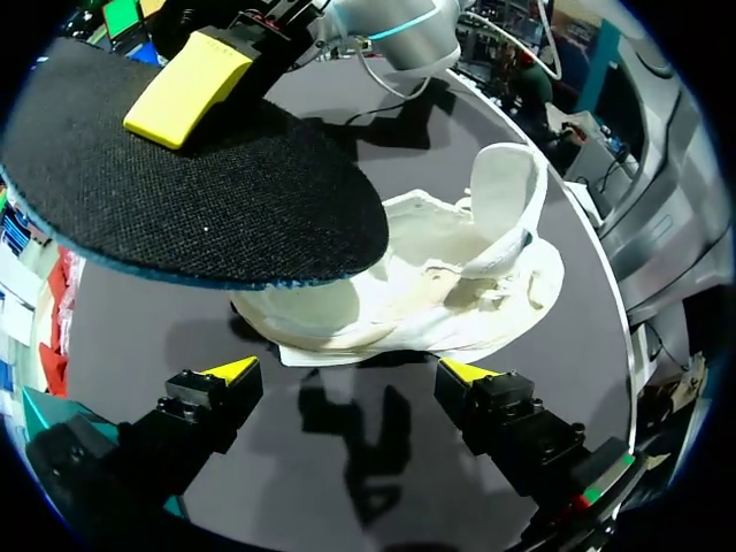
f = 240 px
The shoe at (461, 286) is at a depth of 12.2 centimeters.
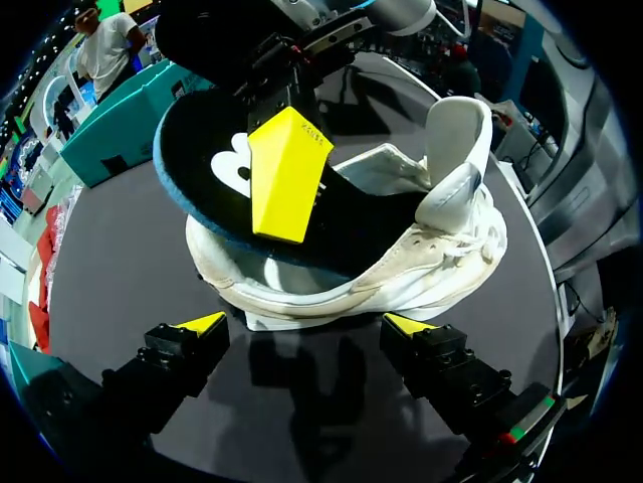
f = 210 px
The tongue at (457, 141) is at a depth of 7.8 centimeters.
